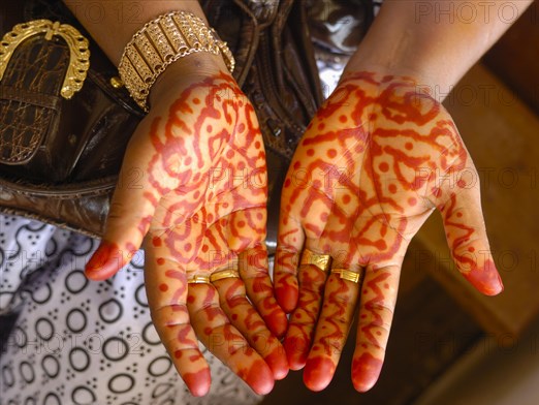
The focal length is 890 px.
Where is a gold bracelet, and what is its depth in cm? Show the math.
Location: (166, 50)
Endpoints: (120, 74), (212, 28)
Size in the image = sqrt((212 - 120)**2 + (74 - 28)**2) = 103 px
True size ~ 5.6 cm
Distance from the camera = focal length * true size / size in the image = 890 * 5.6 / 103 = 48.4 cm
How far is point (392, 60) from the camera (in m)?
0.536
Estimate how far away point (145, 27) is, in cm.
48.9
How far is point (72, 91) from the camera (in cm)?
47.3
